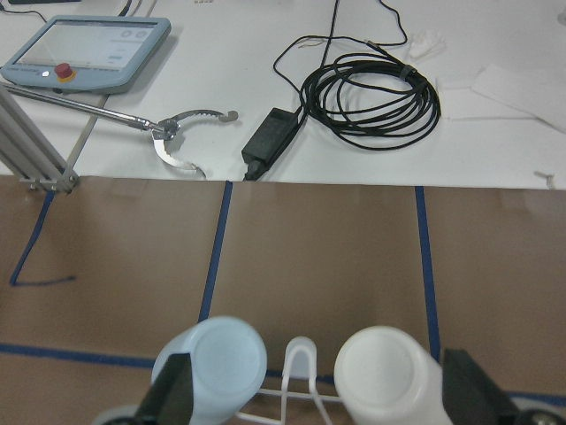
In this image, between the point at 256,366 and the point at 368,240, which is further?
the point at 368,240

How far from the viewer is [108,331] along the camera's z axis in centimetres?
44.3

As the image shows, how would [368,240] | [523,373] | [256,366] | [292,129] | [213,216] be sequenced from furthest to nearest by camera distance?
[292,129]
[213,216]
[368,240]
[523,373]
[256,366]

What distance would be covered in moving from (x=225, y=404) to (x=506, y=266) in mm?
333

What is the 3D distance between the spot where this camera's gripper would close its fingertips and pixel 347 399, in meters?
0.108

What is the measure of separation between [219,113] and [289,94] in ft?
0.423

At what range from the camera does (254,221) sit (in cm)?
50.0

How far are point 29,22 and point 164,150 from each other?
61.1 centimetres

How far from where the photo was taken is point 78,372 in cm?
42.3

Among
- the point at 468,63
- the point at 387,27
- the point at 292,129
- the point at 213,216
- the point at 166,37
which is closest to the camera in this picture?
the point at 213,216

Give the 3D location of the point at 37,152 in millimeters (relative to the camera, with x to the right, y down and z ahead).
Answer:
(-296, -72, 491)

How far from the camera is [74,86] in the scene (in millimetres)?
752

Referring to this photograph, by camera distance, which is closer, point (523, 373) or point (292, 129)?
point (523, 373)

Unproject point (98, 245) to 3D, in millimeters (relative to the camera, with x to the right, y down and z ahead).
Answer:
(-228, 41, 504)

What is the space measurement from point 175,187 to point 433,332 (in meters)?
0.354

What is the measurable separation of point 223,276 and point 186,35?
2.010 ft

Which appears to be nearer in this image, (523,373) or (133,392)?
(523,373)

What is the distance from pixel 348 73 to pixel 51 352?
1.996ft

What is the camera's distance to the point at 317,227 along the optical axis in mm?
487

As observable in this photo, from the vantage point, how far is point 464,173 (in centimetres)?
59.9

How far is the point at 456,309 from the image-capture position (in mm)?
418

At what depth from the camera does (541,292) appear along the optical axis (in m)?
0.418

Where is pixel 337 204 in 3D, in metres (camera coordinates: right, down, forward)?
(0.064, -0.009, 0.501)

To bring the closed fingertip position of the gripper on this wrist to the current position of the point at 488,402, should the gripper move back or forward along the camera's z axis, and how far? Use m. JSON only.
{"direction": "back", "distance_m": 0.048}

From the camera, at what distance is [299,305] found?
43.7cm

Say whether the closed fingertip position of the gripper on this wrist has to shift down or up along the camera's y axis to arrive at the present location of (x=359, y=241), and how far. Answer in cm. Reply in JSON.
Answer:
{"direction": "up", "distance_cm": 2.5}

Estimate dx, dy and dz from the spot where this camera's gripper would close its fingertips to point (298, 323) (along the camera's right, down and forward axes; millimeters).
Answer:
(2, 58, 267)
